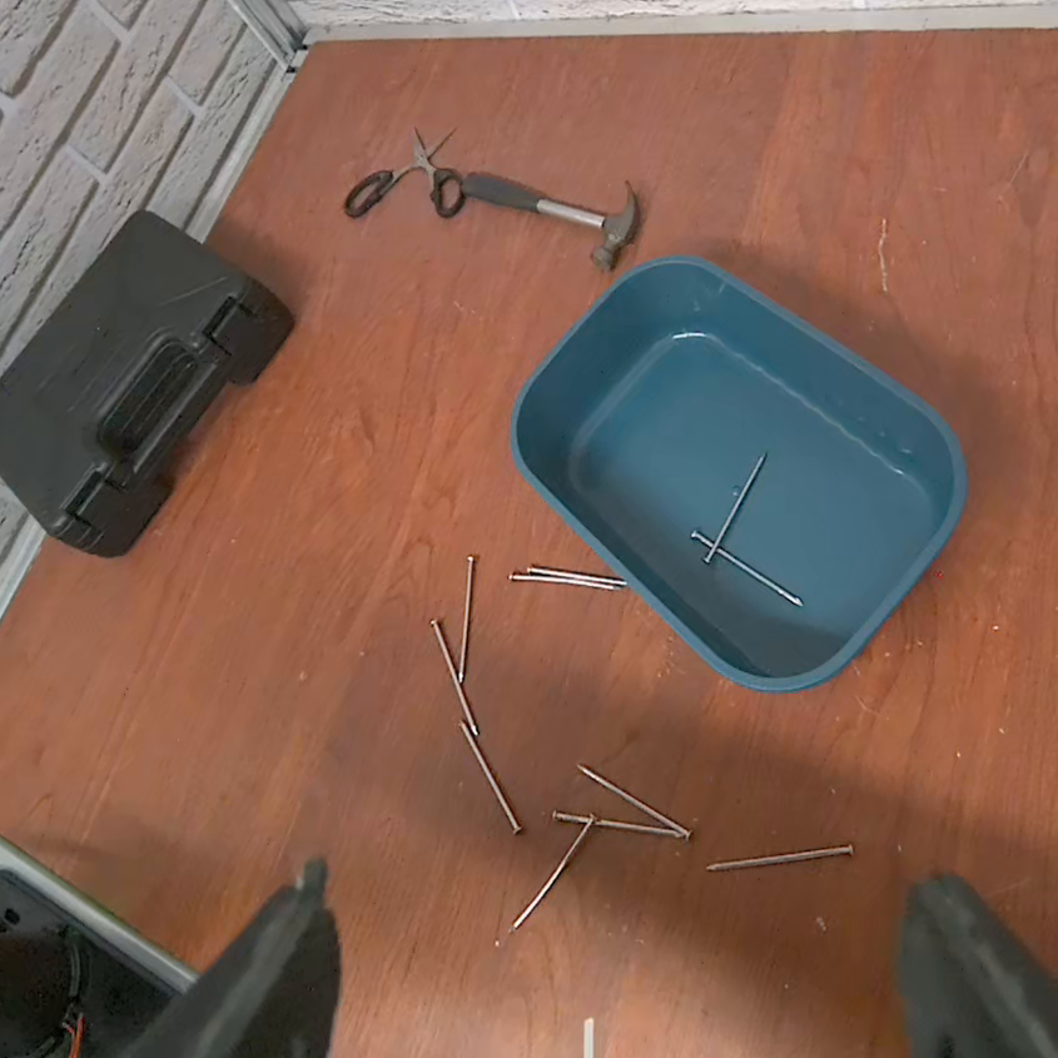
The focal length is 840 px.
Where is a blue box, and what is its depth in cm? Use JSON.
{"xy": [693, 380], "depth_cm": 54.8}
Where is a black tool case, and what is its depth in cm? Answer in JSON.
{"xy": [167, 327], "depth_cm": 67.7}
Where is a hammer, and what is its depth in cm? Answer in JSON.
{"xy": [483, 187], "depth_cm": 67.5}
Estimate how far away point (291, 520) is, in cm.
61.2
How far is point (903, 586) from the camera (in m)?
0.40
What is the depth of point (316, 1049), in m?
0.08
